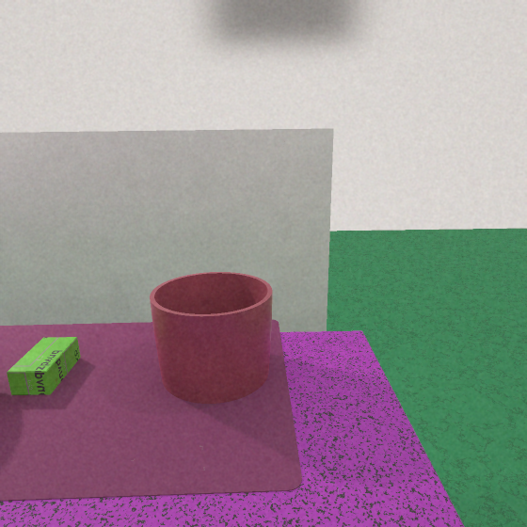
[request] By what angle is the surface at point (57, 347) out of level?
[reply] 0 degrees
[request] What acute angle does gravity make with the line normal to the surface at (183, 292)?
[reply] 88 degrees
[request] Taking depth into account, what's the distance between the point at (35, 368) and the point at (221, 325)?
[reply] 0.210 metres
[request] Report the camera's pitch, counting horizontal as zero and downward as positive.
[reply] 17 degrees
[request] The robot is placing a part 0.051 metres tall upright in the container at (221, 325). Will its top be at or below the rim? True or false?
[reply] true
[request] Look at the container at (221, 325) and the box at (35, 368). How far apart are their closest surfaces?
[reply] 0.107 metres
